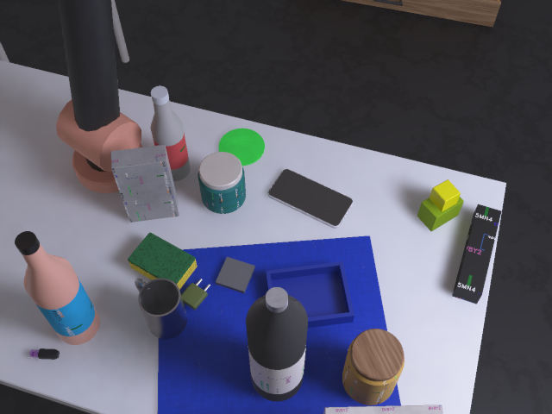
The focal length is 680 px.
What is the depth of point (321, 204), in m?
1.33
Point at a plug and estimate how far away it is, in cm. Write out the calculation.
Pixel: (194, 295)
Edges: (188, 286), (204, 299)
Size in pixels = sqrt((204 - 188)^2 + (299 - 286)^2) = 21 px
Actual size ≈ 3.9 cm
Distance from the camera = focal length * actual size / size in pixels = 680 * 3.9 / 21 = 126.3 cm
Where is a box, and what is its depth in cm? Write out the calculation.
Pixel: (145, 183)
Edges: (118, 187), (173, 179)
Size in pixels = sqrt((173 - 118)^2 + (187 - 179)^2) = 56 px
Actual size ≈ 9.9 cm
Distance from the camera = focal length * actual size / size in pixels = 680 * 9.9 / 56 = 120.2 cm
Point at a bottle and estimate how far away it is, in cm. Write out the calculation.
Pixel: (58, 291)
Edges: (33, 301), (74, 272)
Size in pixels = sqrt((74 - 33)^2 + (301 - 272)^2) = 50 px
Actual size ≈ 7.4 cm
Distance from the camera = focal length * actual size / size in pixels = 680 * 7.4 / 50 = 100.6 cm
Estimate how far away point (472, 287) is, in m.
1.20
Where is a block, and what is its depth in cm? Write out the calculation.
Pixel: (444, 195)
Edges: (435, 203), (454, 187)
Size in pixels = sqrt((454 - 435)^2 + (203 - 187)^2) = 25 px
Actual size ≈ 4.6 cm
Distance from the camera = focal length * actual size / size in pixels = 680 * 4.6 / 25 = 125.1 cm
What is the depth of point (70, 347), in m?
1.19
